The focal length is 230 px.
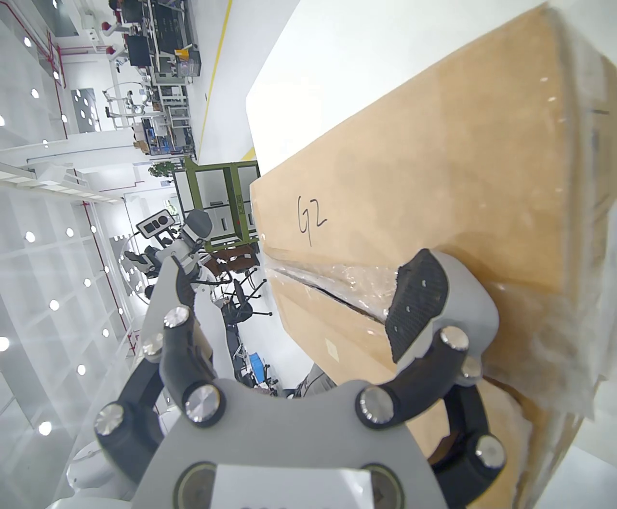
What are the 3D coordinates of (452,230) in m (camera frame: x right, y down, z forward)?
(0.059, -0.007, 0.090)

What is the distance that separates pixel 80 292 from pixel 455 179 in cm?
699.7

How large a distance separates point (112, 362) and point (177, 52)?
6.350 m

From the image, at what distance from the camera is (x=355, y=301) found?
162mm

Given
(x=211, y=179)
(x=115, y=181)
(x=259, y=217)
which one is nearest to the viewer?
(x=259, y=217)

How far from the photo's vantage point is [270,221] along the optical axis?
0.272 metres

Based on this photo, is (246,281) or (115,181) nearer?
(246,281)

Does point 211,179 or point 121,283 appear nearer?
point 211,179

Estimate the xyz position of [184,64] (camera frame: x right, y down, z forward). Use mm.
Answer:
(-1904, -2950, 3471)

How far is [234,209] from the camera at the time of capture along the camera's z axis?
1889 mm

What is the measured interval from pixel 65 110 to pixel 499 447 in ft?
25.498

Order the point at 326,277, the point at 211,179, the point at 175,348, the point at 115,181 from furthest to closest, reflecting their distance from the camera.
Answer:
the point at 115,181 > the point at 211,179 > the point at 326,277 > the point at 175,348

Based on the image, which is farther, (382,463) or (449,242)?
(449,242)

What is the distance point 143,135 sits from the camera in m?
4.828

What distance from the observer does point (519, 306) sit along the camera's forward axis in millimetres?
76

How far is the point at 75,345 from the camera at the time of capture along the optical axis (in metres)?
4.222

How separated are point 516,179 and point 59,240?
7.103 m

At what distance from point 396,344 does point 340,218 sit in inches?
3.32

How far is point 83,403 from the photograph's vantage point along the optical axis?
3872 mm

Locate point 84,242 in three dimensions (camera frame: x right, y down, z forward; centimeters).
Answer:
(-546.2, -16.2, 542.8)

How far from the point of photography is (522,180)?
0.066m

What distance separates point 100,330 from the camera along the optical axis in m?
5.010

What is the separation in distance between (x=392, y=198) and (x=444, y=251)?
33 mm
